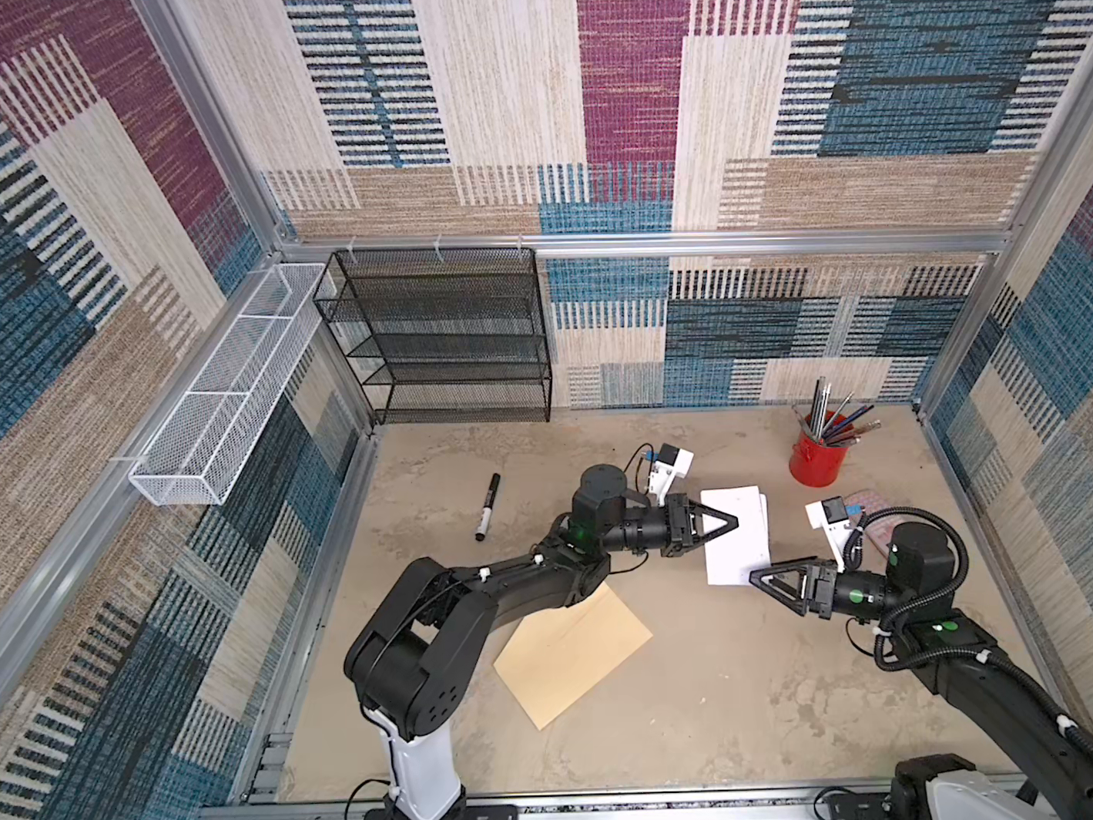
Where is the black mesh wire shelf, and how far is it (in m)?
(426, 329), 1.109 m
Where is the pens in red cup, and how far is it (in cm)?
(832, 425), 106.9 cm
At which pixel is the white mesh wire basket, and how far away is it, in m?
(199, 451), 0.716 m
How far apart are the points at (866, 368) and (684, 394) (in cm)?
37.5
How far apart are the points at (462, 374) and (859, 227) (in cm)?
77.1
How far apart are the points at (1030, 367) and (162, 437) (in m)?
1.228
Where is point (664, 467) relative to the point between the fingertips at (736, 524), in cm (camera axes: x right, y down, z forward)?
-9.7, -7.7, 0.6
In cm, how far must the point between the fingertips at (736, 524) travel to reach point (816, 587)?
14.0
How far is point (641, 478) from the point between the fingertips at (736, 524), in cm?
14.4
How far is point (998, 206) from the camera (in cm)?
93.6
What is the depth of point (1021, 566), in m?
0.986
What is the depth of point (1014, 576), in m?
1.005
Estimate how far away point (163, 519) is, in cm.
72.0
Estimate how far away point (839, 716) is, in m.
0.841
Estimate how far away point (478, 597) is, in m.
0.516
